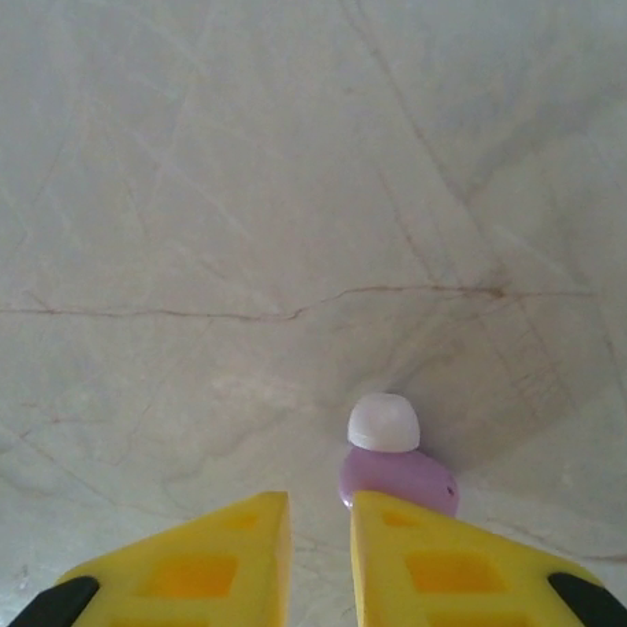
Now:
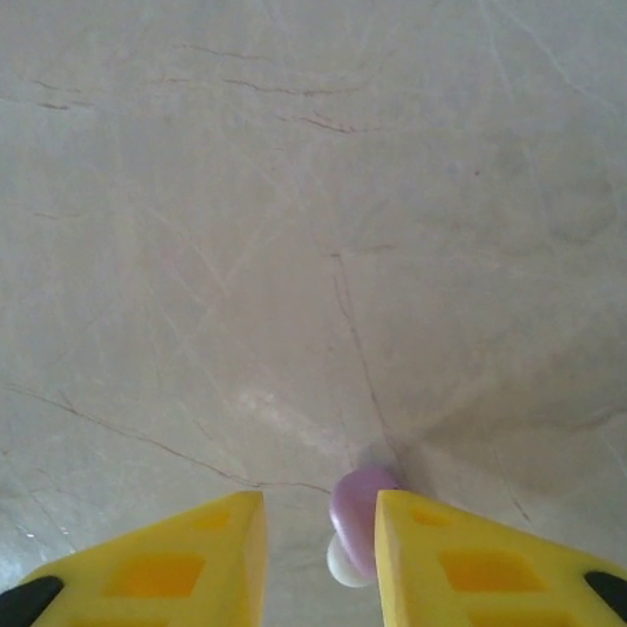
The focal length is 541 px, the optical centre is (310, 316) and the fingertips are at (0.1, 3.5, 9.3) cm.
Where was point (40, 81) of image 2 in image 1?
out of view
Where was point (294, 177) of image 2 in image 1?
out of view
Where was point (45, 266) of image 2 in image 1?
out of view
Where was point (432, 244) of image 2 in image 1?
out of view
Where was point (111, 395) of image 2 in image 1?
[90, 271]
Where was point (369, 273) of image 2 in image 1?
out of view
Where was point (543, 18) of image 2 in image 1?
out of view
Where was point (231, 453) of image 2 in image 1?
[252, 285]
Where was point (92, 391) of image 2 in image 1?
[66, 275]
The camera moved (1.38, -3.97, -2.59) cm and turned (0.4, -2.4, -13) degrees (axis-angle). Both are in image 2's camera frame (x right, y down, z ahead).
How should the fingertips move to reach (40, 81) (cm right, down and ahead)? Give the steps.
Match in image 1: out of view, so can't triangulate
Depth by eye ~ 12.9 cm
Right of the camera = (x - centre x) * depth / focal length = (40 - 310) * 12.9 / 541 = -6.4 cm
Down from the camera = (y - centre y) * depth / focal length = (81 - 316) * 12.9 / 541 = -5.6 cm
Offset = (right, down, depth) - fingertips = (-6.4, -5.6, 12.9) - (0.1, 3.5, 9.3) = (-6.5, -9.1, 3.6) cm
Would closing now pinch that exact spot? no
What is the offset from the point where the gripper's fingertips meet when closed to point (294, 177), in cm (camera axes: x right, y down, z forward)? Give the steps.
Match in image 1: out of view, so can't triangulate
Depth by eye ~ 10.7 cm
Right of the camera = (x - centre x) * depth / focal length = (294 - 310) * 10.7 / 541 = -0.3 cm
Down from the camera = (y - centre y) * depth / focal length = (177 - 316) * 10.7 / 541 = -2.7 cm
Offset = (right, down, depth) - fingertips = (-0.3, -2.7, 10.7) - (0.1, 3.5, 9.3) = (-0.4, -6.2, 1.4) cm
Would closing now pinch that exact spot? no
